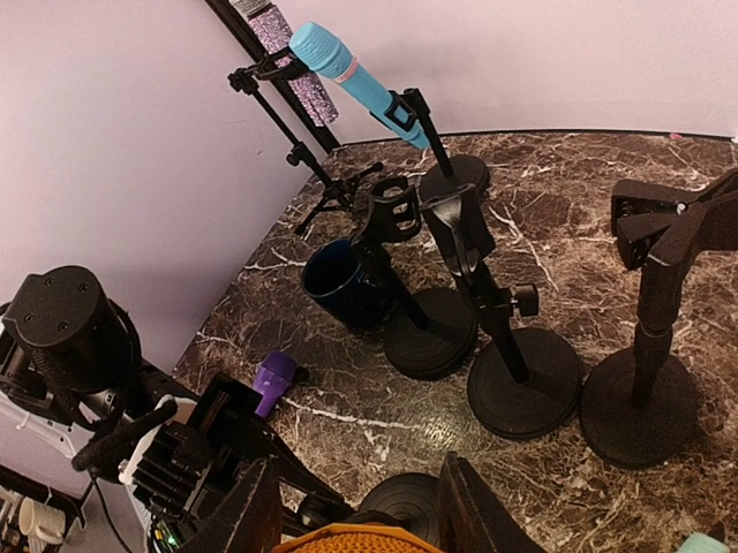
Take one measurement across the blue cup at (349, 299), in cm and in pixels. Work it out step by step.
True size: about 11.8 cm
Endpoints: (317, 253), (371, 329)
Size in pixels = sqrt((371 - 317)^2 + (329 - 253)^2) = 93 px
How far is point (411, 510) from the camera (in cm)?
32.1
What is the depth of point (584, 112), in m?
0.493
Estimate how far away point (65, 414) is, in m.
0.217
